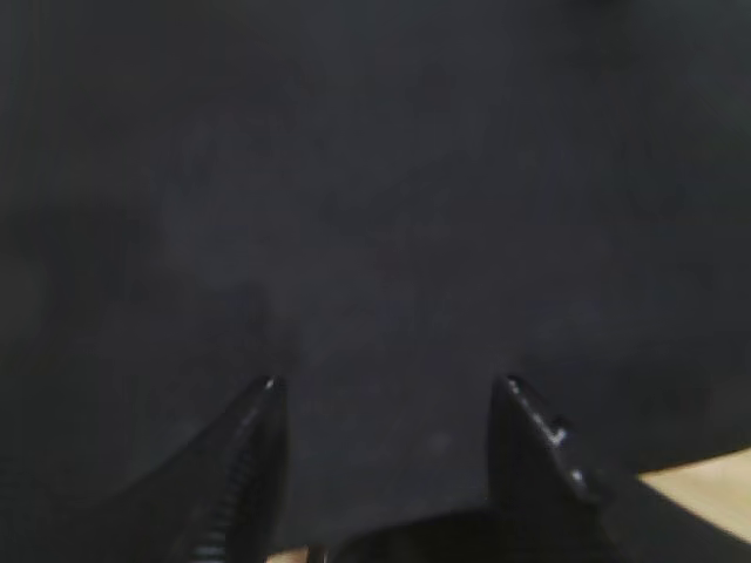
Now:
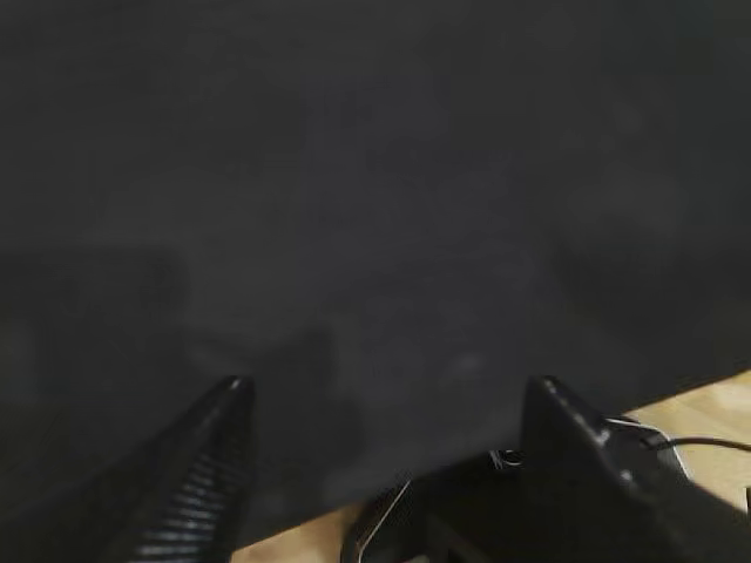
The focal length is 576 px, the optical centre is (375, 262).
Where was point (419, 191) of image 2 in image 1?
[419, 297]
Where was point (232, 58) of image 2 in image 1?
[288, 171]
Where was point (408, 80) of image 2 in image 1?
[423, 205]
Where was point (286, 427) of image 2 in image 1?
[293, 472]
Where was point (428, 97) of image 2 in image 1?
[436, 222]
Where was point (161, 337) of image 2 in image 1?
[208, 389]
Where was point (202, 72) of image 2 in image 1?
[264, 180]
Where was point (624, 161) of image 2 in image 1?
[583, 292]
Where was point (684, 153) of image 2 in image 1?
[632, 289]
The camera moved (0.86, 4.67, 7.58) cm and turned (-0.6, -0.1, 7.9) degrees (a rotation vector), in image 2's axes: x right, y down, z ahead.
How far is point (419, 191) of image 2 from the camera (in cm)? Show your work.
In image 1: (419, 297)
Lens distortion: small
With the camera's turn undone = (419, 297) rotated by (0.6, 0.1, -7.9) degrees = (424, 285)
Parallax in y = 285 − 191 = 94 px
Pixels from centre = 285 − 262 = 23 px
Depth = (focal length × move down − pixels from centre × move ahead) / parallax = (576 × 4.67 − 23 × 7.58) / 94 = (2689.92 − 174.34) / 94 = 2515.58 / 94 = 26.8 cm
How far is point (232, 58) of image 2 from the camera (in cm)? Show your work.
In image 1: (288, 171)
Lens distortion: small
With the camera's turn undone = (288, 171) rotated by (0.6, 0.1, -7.9) degrees = (277, 178)
Parallax in y = 178 − 58 = 120 px
Pixels from centre = 178 − 262 = -84 px
Depth = (focal length × move down − pixels from centre × move ahead) / parallax = (576 × 4.67 − (-84) × 7.58) / 120 = (2689.92 − (-636.72)) / 120 = 3326.64 / 120 = 27.7 cm
